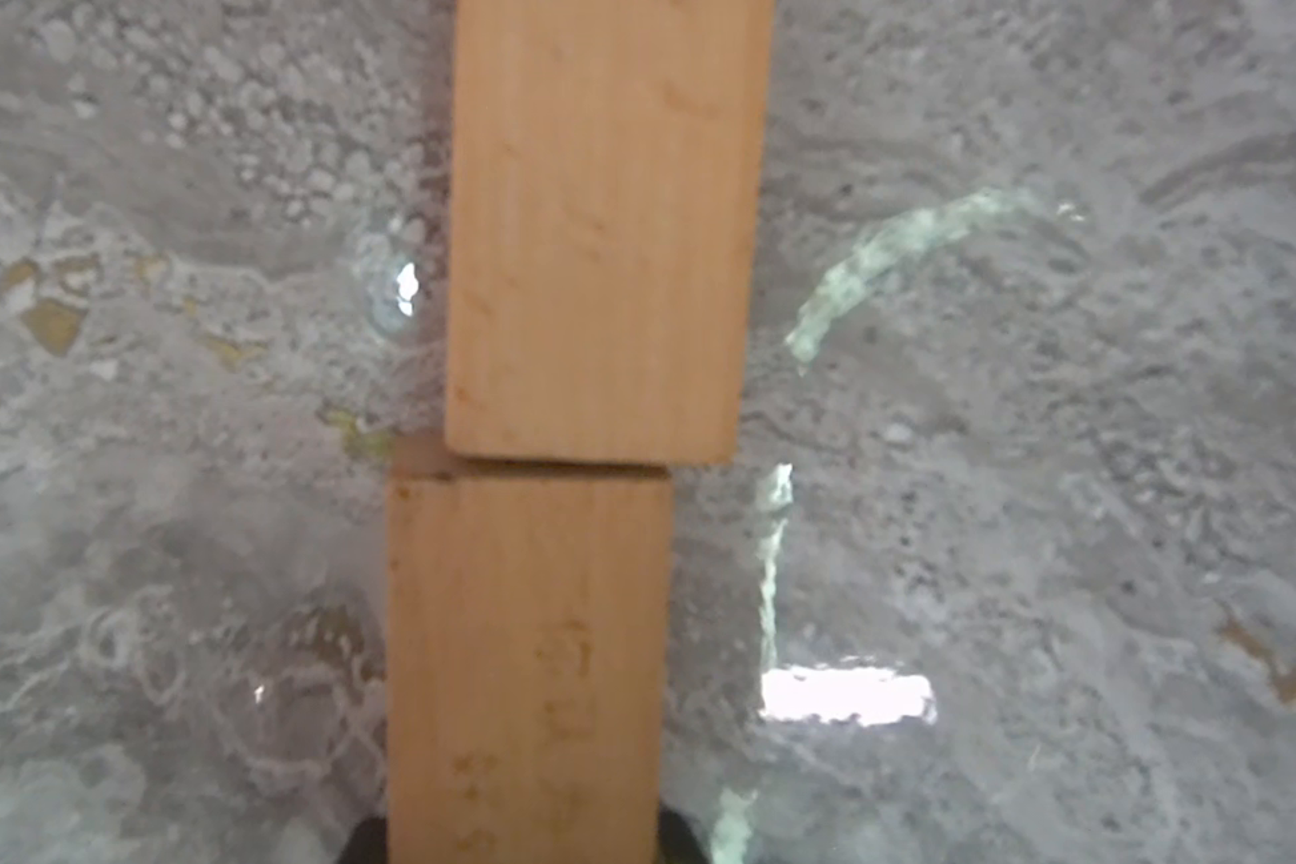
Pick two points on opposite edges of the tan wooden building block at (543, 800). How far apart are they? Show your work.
Physical size ≈ 2.4 cm
Opposite edges: (386, 799), (659, 802)
Size in pixels = √((659 − 386)² + (802 − 799)²) = 273 px
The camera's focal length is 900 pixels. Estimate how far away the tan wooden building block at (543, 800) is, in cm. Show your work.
Depth = focal length × physical size ÷ size in pixels = 900 × 2.4 ÷ 273 = 7.9 cm
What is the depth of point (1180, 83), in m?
0.08
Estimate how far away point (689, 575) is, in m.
0.09
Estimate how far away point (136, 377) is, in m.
0.09
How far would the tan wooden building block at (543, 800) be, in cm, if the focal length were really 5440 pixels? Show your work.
Depth = focal length × physical size ÷ size in pixels = 5440 × 2.4 ÷ 273 = 47.8 cm
